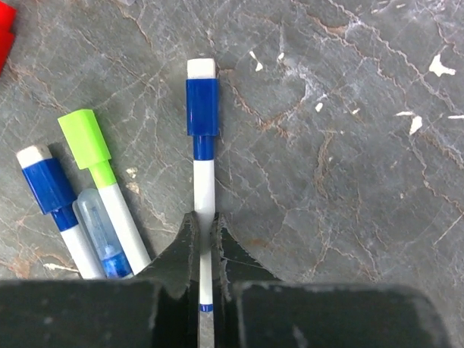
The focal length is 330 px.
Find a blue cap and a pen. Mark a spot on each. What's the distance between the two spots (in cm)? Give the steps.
Blue cap: at (44, 174), depth ~ 14.5 cm
Pen: at (200, 66), depth ~ 13.1 cm
Offset across the image ~ 8.2 cm
Depth offset = 14.5 - 13.1 = 1.4 cm
Total distance = sqrt(offset across the image**2 + depth offset**2) = sqrt(8.2**2 + 1.4**2) = 8.3 cm
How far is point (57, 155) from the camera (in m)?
0.15
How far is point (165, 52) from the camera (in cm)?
14.4
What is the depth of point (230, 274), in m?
0.08
